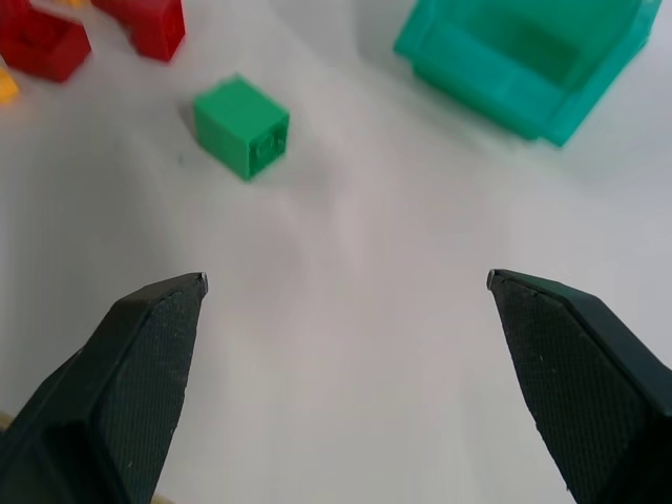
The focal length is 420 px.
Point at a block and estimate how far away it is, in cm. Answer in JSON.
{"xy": [243, 126], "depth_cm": 20.1}
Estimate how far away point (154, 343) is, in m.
0.07
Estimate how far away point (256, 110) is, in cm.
20.7
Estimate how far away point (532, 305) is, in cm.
8.4
